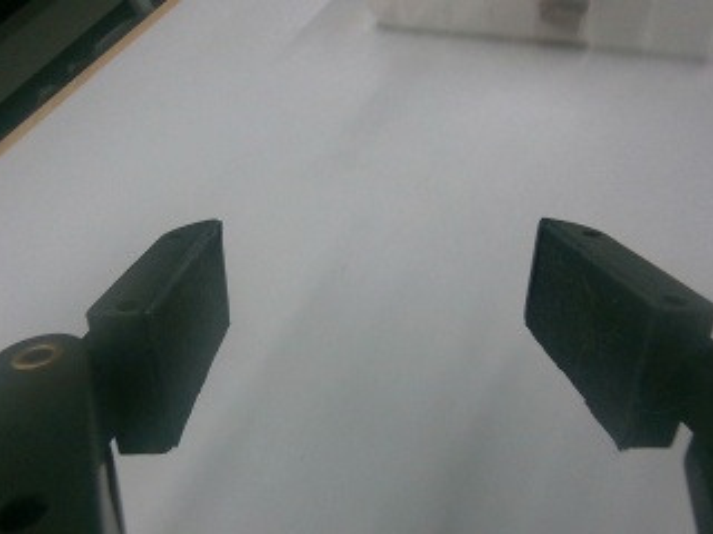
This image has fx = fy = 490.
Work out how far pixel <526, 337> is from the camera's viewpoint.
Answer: ~167 millimeters
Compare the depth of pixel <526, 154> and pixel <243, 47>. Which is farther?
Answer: pixel <243, 47>
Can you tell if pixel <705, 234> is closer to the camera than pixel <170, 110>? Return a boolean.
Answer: true
